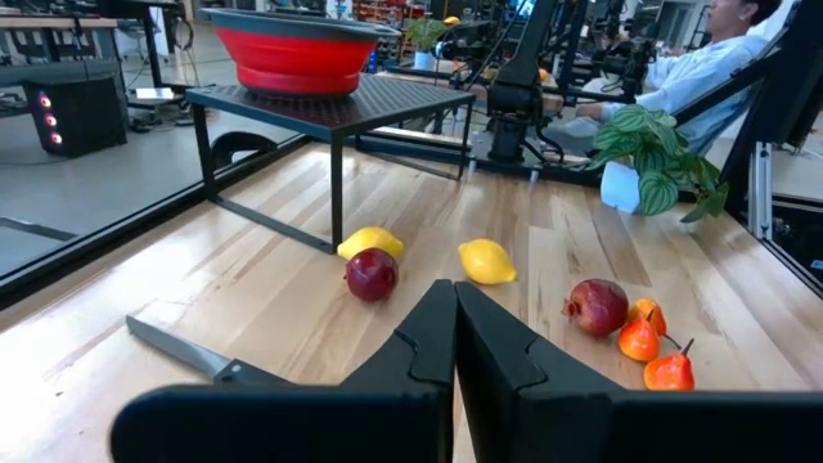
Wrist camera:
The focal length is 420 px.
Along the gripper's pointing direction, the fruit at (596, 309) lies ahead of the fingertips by 21.6 centimeters.
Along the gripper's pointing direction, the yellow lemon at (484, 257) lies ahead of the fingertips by 28.5 centimeters.
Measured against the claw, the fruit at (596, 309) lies right.
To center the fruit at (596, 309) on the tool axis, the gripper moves 14.4 centimeters to the right and 12.5 centimeters down.
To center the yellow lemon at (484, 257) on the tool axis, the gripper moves 5.8 centimeters to the right and 10.7 centimeters down.
